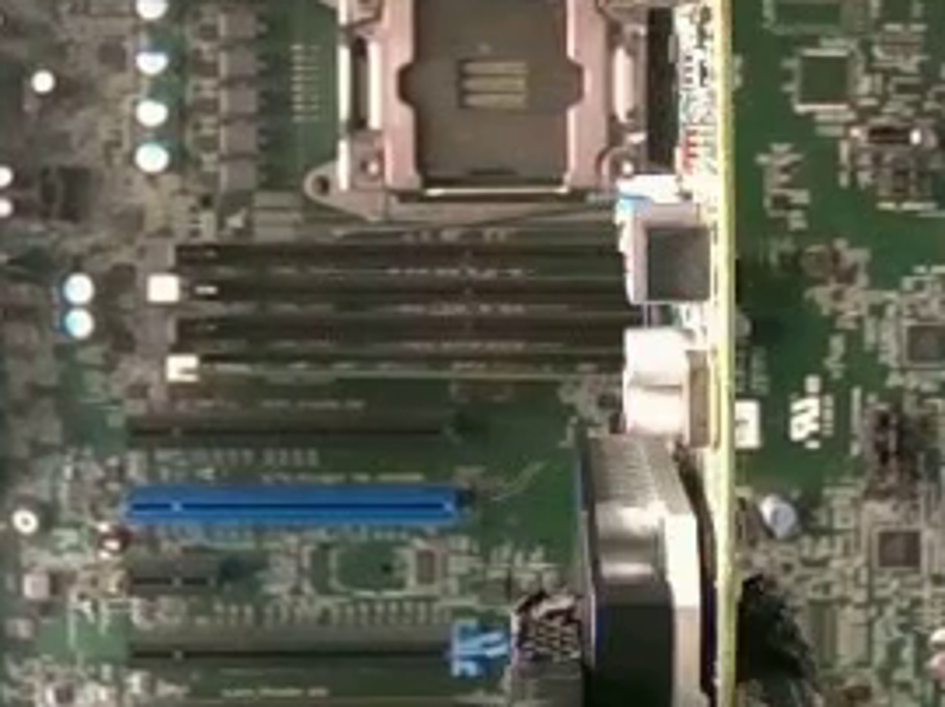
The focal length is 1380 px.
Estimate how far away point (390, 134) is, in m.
0.376
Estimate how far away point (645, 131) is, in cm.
38.1
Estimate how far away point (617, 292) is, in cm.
38.2
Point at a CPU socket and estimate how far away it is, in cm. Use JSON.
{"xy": [491, 89], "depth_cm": 38.0}
